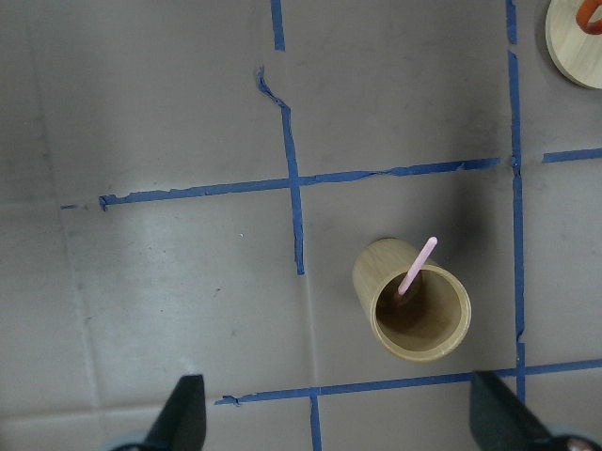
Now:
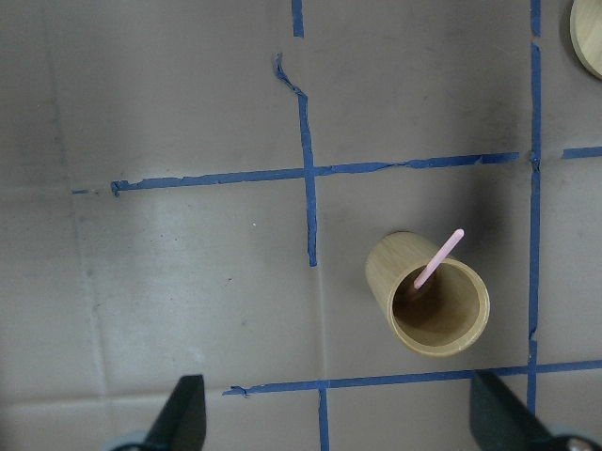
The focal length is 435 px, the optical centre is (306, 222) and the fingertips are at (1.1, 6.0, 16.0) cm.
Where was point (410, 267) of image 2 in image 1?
[392, 274]
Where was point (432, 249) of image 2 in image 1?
[414, 255]
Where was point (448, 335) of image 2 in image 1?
[432, 340]
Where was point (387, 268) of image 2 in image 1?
[370, 275]
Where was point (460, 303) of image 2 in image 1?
[443, 307]
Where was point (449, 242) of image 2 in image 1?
[425, 249]
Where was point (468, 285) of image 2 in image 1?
[450, 289]
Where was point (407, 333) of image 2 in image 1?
[392, 338]
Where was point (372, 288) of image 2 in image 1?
[358, 295]
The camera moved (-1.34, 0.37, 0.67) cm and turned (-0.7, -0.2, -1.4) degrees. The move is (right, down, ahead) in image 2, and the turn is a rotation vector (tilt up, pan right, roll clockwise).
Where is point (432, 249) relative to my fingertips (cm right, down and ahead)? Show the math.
In image 1: (414, 255)
Lens distortion: small
With the camera's turn undone = (414, 255) rotated by (0.7, 0.2, 1.4) degrees = (415, 252)
Shift in x = 415 - 432 = -17 px
Pixels from centre = 415 - 306 = 109 px
Depth = (focal length · move right - pixels from centre · move ahead) / shift = (435 · (-1.34) - 109 · 0.67) / (-17) = (-582.9 - 73.03) / (-17) = -655.93 / (-17) = 38.6 cm
Right of the camera = (x - centre x) · depth / focal length = (432 - 306) · 38.6 / 435 = 11.2 cm
Down from the camera = (y - centre y) · depth / focal length = (249 - 222) · 38.6 / 435 = 2.4 cm
From the fingertips = (right, down, depth) - fingertips = (11.2, 2.4, 38.6) - (1.1, 6.0, 16.0) = (10.1, -3.6, 22.6) cm
Between the fingers? no
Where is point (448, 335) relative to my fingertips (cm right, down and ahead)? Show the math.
In image 1: (432, 340)
Lens distortion: small
With the camera's turn undone = (432, 340) rotated by (0.7, 0.2, 1.4) degrees = (430, 337)
Shift in x = 430 - 448 = -18 px
Pixels from centre = 430 - 306 = 124 px
Depth = (focal length · move right - pixels from centre · move ahead) / shift = (435 · (-1.34) - 124 · 0.67) / (-18) = (-582.9 - 83.08) / (-18) = -665.98 / (-18) = 37.0 cm
Right of the camera = (x - centre x) · depth / focal length = (448 - 306) · 37.0 / 435 = 12.1 cm
Down from the camera = (y - centre y) · depth / focal length = (335 - 222) · 37.0 / 435 = 9.6 cm
From the fingertips = (right, down, depth) - fingertips = (12.1, 9.6, 37.0) - (1.1, 6.0, 16.0) = (11.0, 3.6, 21.0) cm
Between the fingers? no
